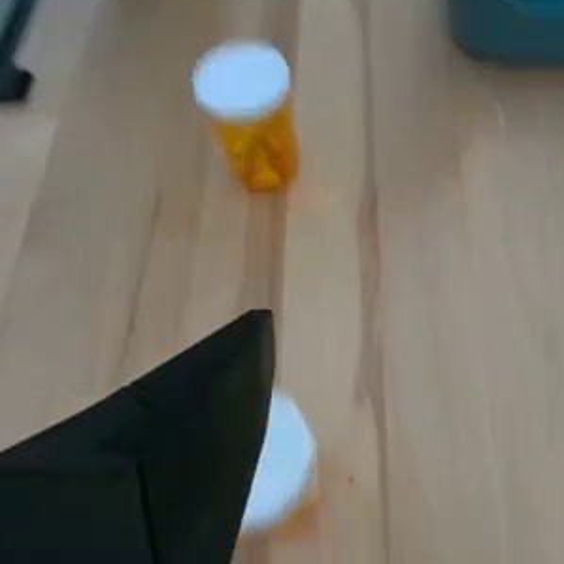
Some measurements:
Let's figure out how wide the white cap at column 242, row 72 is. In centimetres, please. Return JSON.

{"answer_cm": 4.5}

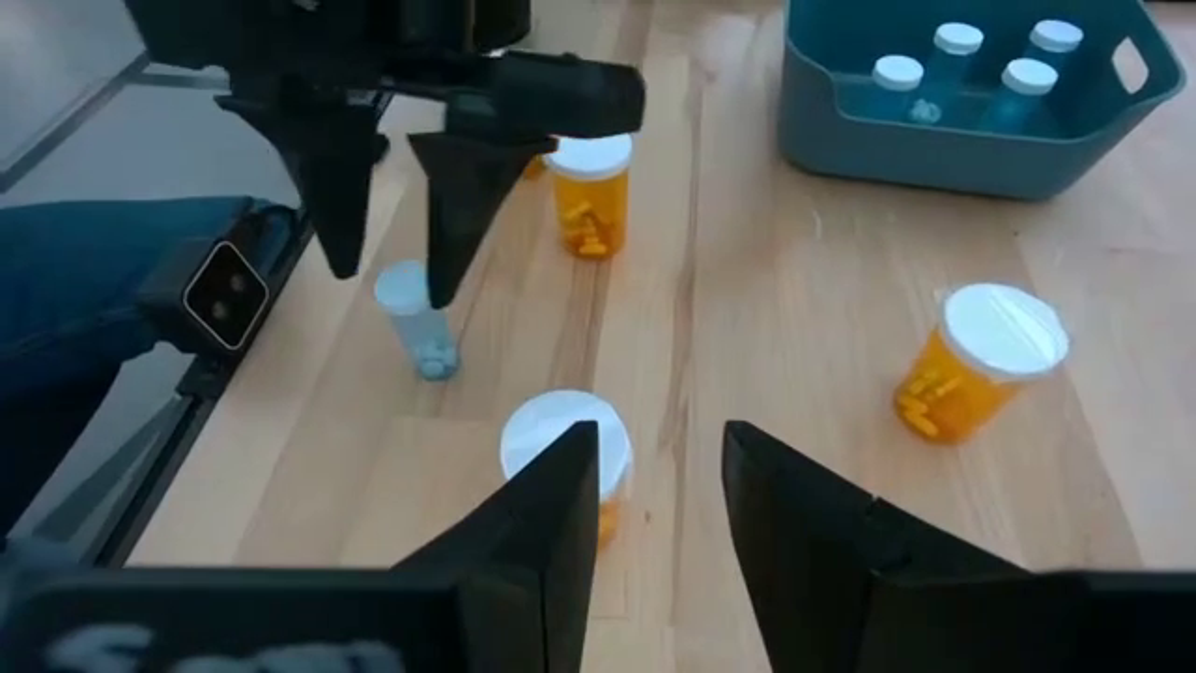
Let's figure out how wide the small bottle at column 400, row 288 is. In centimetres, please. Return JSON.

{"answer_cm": 2.2}

